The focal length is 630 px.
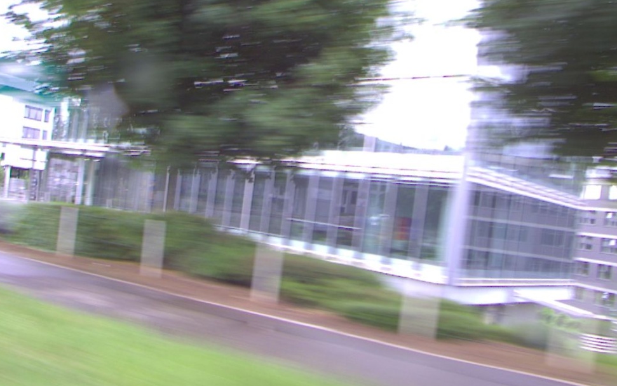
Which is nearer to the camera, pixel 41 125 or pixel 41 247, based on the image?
pixel 41 125

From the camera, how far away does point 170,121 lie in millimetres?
11667

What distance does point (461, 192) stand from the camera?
75.8ft

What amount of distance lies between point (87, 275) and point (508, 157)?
7.39 m

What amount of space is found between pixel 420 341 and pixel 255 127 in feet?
16.0

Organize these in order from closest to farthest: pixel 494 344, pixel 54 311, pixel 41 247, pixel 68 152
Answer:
1. pixel 54 311
2. pixel 494 344
3. pixel 41 247
4. pixel 68 152

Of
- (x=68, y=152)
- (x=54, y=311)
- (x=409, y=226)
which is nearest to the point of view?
(x=54, y=311)

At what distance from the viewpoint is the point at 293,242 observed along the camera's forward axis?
28.8 meters

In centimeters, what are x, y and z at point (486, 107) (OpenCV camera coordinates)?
(274, -126, 967)

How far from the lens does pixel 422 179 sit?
24.1 meters

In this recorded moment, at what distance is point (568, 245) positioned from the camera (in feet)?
102

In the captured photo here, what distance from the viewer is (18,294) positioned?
7571 mm

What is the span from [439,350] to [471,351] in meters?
0.44

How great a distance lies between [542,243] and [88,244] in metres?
22.8

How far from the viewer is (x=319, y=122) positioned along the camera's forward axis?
35.6 ft

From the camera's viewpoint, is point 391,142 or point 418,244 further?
point 391,142

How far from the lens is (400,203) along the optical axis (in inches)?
1105

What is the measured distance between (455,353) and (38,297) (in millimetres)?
5465

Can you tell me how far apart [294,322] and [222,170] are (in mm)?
3649

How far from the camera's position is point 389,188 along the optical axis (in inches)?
1070

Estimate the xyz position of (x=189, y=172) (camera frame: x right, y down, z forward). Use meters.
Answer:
(-2.20, -0.35, 11.78)

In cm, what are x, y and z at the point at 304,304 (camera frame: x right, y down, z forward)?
(-7, 169, 977)

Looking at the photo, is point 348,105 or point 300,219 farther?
point 300,219
